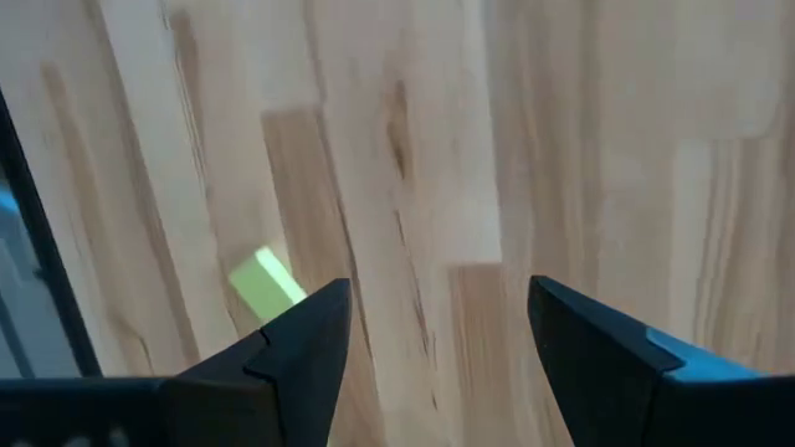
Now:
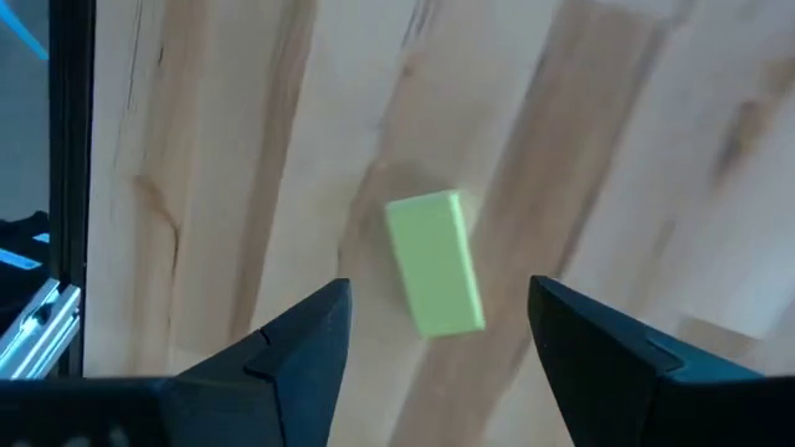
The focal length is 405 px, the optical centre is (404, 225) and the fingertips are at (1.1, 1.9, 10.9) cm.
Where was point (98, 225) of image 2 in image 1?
[101, 355]
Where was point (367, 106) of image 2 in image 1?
[199, 221]
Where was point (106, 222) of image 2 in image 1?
[104, 352]
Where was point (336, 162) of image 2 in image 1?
[200, 261]
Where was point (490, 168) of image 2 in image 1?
[278, 225]
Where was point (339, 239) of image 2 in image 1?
[225, 305]
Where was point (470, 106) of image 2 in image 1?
[248, 196]
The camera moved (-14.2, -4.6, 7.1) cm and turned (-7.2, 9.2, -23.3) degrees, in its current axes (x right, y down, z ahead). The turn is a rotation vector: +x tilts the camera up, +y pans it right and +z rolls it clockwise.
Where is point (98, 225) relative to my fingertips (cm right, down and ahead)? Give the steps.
Same point in image 1: (101, 355)
Lens distortion: small
Corrected for the turn = (101, 355) rotated by (7.2, -9.2, 23.3) degrees = (-31, 157)
Shift in x = -31 - 98 = -129 px
Pixels from centre = -31 - 404 = -435 px
Depth = (focal length · move right - pixels from centre · move ahead) / shift = (405 · (-14.2) - (-435) · 7.1) / (-129) = (-5751 - (-3088.5)) / (-129) = -2662.5 / (-129) = 20.6 cm
Right of the camera ≈ -15.8 cm
Down from the camera ≈ 0.0 cm
Offset = (right, down, depth) - fingertips = (-15.8, 0.0, 20.6) - (1.1, 1.9, 10.9) = (-16.9, -1.9, 9.7) cm
Would the fingertips close on that exact spot? no
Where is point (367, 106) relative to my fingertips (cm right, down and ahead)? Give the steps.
Same point in image 1: (199, 221)
Lens distortion: small
Corrected for the turn = (199, 221) rotated by (7.2, -9.2, 23.3) degrees = (137, 62)
Shift in x = 137 - 367 = -230 px
Pixels from centre = 137 - 404 = -267 px
Depth = (focal length · move right - pixels from centre · move ahead) / shift = (405 · (-14.2) - (-267) · 7.1) / (-230) = (-5751 - (-1895.7)) / (-230) = -3855.3 / (-230) = 16.8 cm
Right of the camera = (x - centre x) · depth / focal length = (367 - 404) · 16.8 / 405 = -1.5 cm
Down from the camera = (y - centre y) · depth / focal length = (106 - 225) · 16.8 / 405 = -4.9 cm
Offset = (right, down, depth) - fingertips = (-1.5, -4.9, 16.8) - (1.1, 1.9, 10.9) = (-2.6, -6.8, 5.9) cm
Would the fingertips close on that exact spot? no
